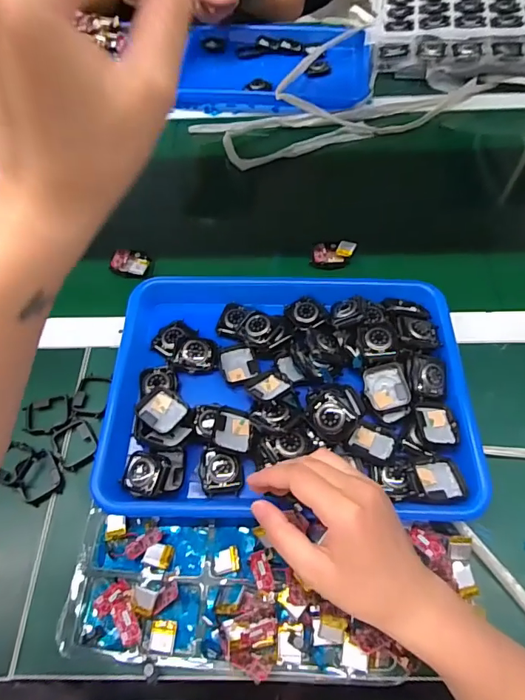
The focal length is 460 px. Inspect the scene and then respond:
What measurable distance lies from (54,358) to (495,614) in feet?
1.706

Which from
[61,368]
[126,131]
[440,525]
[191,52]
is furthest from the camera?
[191,52]

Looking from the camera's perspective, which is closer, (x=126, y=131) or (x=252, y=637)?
(x=126, y=131)

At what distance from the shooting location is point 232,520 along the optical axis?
1.276ft

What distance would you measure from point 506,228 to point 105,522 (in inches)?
68.45

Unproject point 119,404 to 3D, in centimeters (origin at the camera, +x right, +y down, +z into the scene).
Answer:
(-13.2, 5.1, 42.1)

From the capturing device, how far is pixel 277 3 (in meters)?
0.891

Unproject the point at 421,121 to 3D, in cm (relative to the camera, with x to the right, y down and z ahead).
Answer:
(23.9, -34.3, 69.2)

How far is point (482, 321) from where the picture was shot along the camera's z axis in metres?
0.490

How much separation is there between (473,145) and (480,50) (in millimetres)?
1321

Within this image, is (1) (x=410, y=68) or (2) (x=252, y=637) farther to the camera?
(1) (x=410, y=68)

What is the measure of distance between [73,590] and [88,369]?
0.210 metres

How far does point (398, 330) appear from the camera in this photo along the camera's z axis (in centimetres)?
44.3

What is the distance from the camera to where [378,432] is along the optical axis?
412mm

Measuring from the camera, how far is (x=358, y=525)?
273 millimetres

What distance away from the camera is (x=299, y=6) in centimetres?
93.1

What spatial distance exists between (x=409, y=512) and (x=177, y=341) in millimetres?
264

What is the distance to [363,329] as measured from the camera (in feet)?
1.435

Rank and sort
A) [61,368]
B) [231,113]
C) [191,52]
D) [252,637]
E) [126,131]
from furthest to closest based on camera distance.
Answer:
[191,52]
[231,113]
[61,368]
[252,637]
[126,131]

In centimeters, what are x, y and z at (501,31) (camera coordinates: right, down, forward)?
(36.0, -48.0, 69.5)

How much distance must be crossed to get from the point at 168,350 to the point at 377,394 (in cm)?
20.8

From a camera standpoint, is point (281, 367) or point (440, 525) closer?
point (440, 525)

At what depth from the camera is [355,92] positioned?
71.1cm
